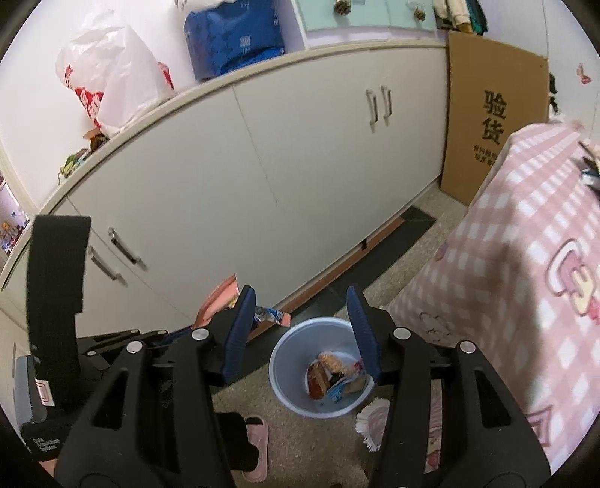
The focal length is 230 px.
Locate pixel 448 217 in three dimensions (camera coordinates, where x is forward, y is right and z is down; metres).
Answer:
(0.945, 0.702, -0.063)

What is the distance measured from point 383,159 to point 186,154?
23.27 inches

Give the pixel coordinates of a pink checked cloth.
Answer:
(525,263)

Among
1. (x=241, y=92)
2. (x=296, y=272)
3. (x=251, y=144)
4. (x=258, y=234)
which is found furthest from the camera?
(x=296, y=272)

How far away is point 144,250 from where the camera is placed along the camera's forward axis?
0.407m

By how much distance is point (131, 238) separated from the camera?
1.242 feet

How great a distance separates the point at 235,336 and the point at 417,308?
8.50 inches

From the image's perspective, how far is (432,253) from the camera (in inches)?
33.50

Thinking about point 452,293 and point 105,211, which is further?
point 105,211

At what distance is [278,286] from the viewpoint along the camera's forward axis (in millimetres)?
742

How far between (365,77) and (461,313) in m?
0.580

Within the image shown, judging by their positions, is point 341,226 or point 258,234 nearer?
point 258,234

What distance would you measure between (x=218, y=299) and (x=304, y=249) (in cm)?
53.6

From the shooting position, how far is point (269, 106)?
415 mm

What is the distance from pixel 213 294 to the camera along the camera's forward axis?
0.181m

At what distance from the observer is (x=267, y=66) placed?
1.180 feet

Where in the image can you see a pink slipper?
(255,443)

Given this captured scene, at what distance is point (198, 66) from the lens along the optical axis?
1.701ft

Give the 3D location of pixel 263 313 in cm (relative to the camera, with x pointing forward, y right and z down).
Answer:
(22.0, -3.8, 8.3)
